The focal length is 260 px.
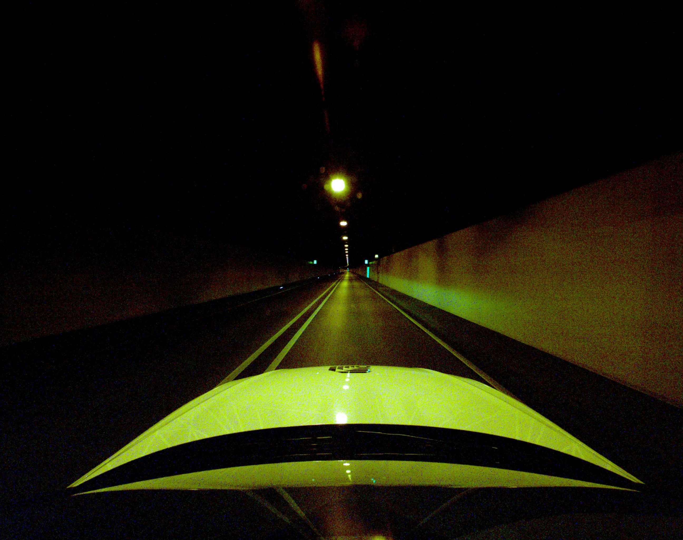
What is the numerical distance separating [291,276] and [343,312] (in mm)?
19183

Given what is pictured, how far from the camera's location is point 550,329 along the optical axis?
13.9 feet

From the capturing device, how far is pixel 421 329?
6.42 m

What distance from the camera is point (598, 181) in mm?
3458

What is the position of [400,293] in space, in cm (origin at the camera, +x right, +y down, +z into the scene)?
(315, 143, 1474)

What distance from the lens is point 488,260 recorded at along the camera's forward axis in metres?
6.17

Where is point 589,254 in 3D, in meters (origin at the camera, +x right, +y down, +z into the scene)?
(3.40, -0.19, 3.58)

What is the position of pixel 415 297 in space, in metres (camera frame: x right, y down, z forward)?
(3.38, 1.40, 12.44)

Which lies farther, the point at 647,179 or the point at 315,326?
the point at 315,326

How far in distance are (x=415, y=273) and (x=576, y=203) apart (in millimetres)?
8996

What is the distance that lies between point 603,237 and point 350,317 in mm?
6143

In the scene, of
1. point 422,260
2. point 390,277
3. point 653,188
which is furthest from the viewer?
point 390,277

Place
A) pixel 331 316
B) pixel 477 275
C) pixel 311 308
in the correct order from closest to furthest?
pixel 477 275
pixel 331 316
pixel 311 308

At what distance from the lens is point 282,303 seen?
11.7 m

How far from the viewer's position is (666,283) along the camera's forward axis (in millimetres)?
2705

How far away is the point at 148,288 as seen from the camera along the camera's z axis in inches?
311

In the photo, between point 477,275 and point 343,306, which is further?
point 343,306

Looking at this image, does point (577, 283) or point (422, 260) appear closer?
point (577, 283)

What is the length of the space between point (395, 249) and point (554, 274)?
47.7ft

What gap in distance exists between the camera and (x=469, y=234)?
23.5 ft

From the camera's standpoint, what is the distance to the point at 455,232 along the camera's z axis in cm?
814

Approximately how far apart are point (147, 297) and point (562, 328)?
10.2 meters

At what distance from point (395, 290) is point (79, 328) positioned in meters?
14.7
